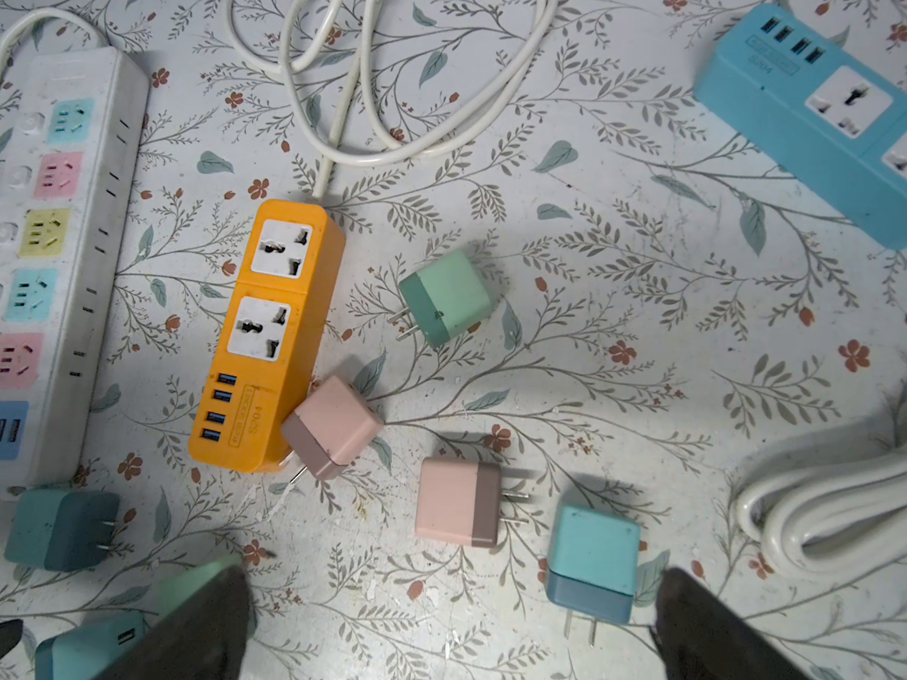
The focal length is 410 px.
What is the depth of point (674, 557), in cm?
22.8
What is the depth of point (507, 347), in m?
0.26
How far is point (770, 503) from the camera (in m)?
0.21
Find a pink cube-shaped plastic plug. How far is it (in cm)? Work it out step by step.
Location: (458, 509)
Edges: (418, 497), (499, 506)
Size in pixels = sqrt((499 - 418)^2 + (506 - 497)^2) = 81 px
Physical size ≈ 4.5 cm
Distance = focal length * physical size / size in pixels = 410 * 4.5 / 81 = 22.8 cm
